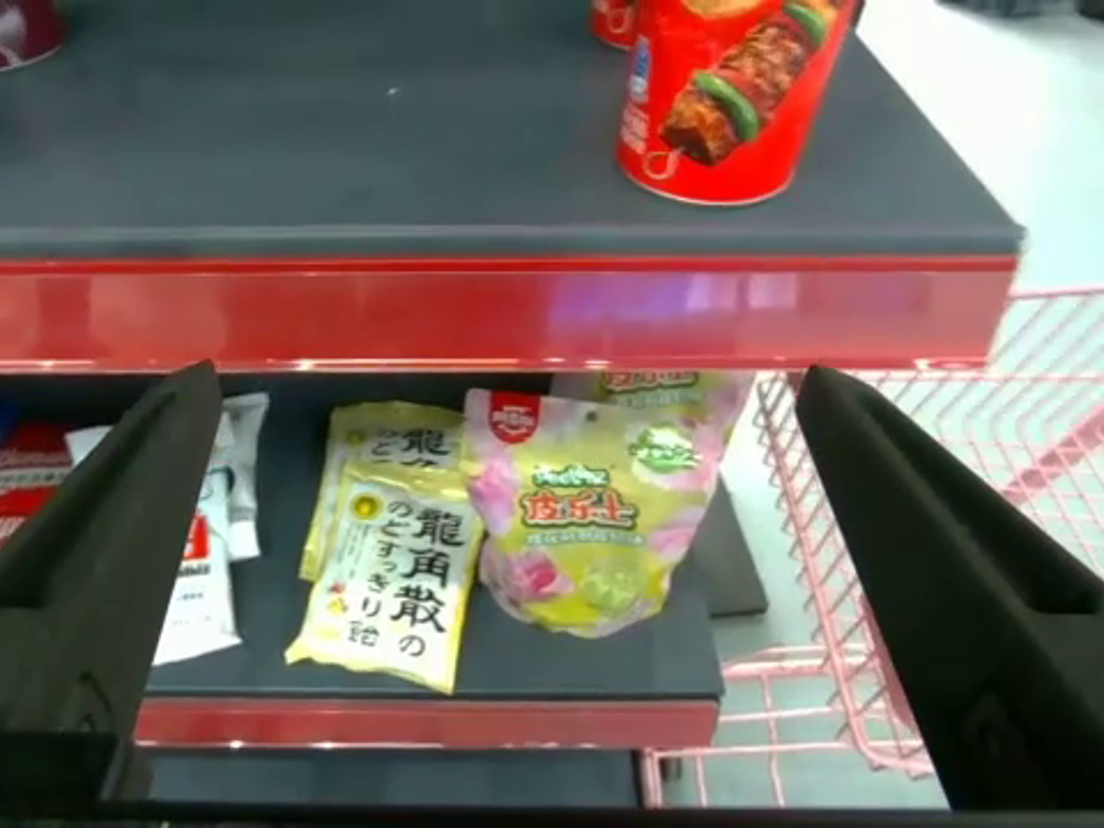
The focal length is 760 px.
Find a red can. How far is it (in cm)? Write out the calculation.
Pixel: (734, 58)
Endpoints: (628, 78), (816, 108)
Apparent span = √((816 − 628)² + (108 − 78)²) = 190 px
True span ≈ 6.1 cm
Depth = focal length × true span ÷ apparent span = 760 × 6.1 ÷ 190 = 24.4 cm
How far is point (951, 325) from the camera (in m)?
0.26
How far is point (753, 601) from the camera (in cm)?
112.1
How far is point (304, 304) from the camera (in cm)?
26.2
